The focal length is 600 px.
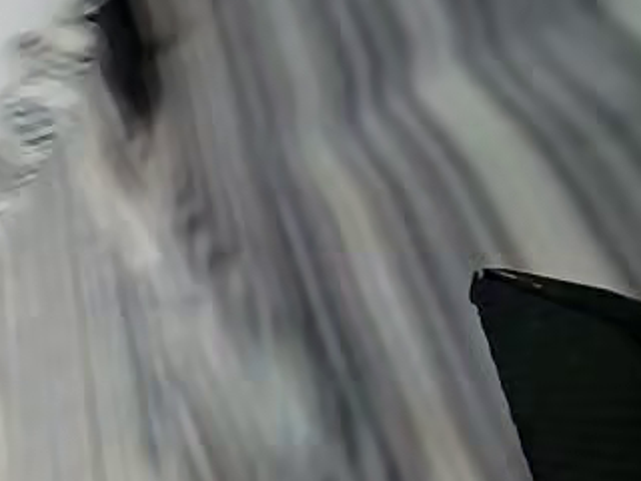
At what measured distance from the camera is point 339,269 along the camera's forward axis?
0.219m

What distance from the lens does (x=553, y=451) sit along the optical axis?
87 mm

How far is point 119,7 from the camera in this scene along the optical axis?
28.5 cm

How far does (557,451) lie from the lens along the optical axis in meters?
0.085

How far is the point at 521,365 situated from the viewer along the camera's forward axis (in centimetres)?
9.4
